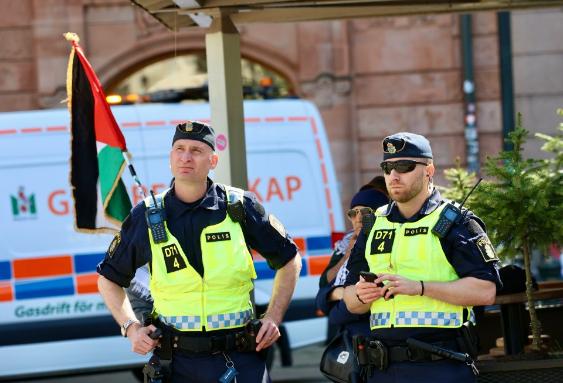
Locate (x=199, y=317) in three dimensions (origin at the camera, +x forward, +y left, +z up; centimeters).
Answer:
(689, 36, -55)

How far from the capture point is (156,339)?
6.83 m

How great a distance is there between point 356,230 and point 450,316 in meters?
2.40

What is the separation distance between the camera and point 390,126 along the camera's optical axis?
23.9 m

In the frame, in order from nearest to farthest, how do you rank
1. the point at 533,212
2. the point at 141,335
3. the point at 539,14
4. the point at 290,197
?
1. the point at 141,335
2. the point at 533,212
3. the point at 290,197
4. the point at 539,14

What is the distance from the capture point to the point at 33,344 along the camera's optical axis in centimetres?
1355

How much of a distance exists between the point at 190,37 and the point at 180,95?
927 cm

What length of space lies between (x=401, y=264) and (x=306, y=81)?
17219 mm

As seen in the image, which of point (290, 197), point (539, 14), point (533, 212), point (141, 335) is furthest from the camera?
point (539, 14)

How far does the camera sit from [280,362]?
19.0 meters

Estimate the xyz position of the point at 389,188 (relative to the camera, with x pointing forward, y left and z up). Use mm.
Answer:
(6848, -466, 11)

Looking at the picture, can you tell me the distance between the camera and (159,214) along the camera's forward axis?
6.97 m

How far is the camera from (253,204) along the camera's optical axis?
733 centimetres

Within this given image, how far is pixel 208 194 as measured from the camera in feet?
23.6

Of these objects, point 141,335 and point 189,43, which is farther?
point 189,43

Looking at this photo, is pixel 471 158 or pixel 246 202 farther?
pixel 471 158

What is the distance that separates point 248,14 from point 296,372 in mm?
7861

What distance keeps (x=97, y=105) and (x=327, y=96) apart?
14.1 m

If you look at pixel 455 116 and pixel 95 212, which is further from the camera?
pixel 455 116

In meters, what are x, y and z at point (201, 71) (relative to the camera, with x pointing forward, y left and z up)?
(25.17, 1.27, 1.91)

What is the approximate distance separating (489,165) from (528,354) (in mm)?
1111

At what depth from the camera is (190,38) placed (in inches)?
947

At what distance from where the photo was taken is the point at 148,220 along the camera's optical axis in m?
6.95
